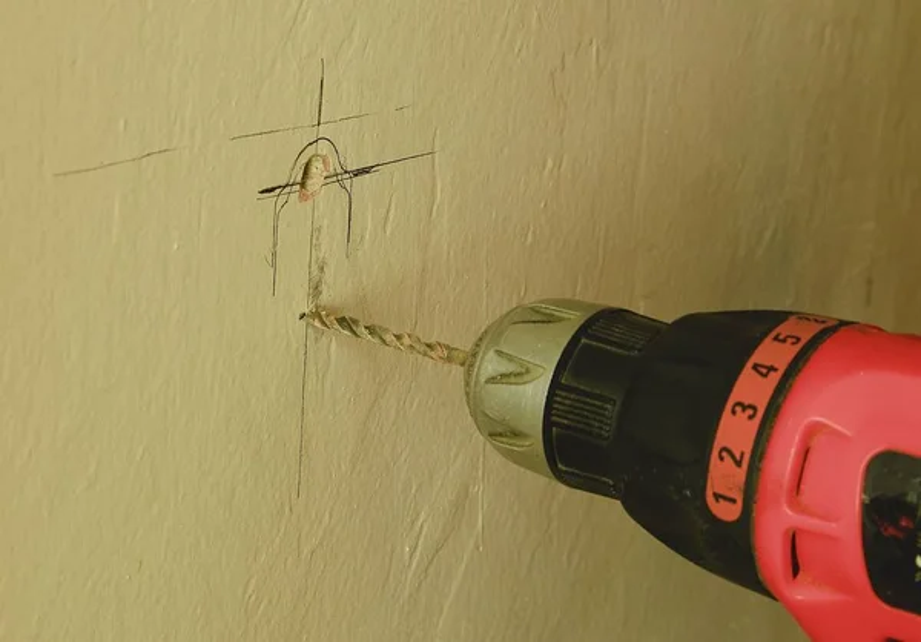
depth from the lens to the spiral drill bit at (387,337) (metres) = 0.430
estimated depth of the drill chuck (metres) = 0.416
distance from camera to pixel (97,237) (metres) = 0.369
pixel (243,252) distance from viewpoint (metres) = 0.401
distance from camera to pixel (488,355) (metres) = 0.419
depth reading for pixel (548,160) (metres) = 0.496
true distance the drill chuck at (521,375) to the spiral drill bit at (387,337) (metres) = 0.039
